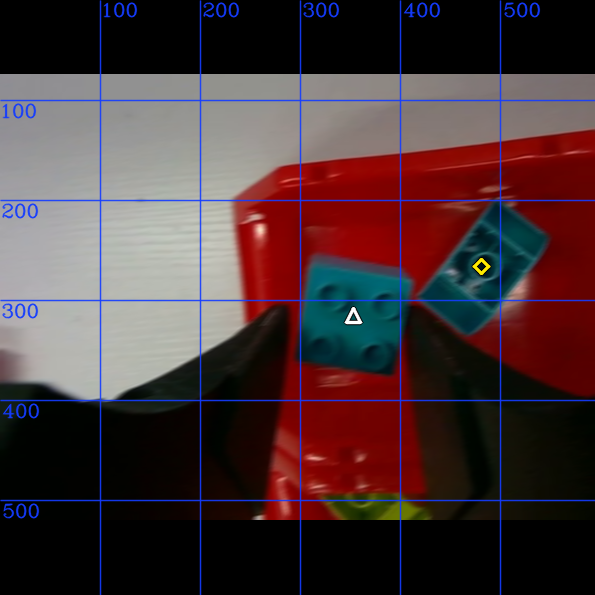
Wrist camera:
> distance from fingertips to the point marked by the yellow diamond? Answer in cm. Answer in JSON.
{"value_cm": 8.1}
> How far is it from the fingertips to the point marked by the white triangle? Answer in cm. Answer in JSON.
{"value_cm": 1.6}
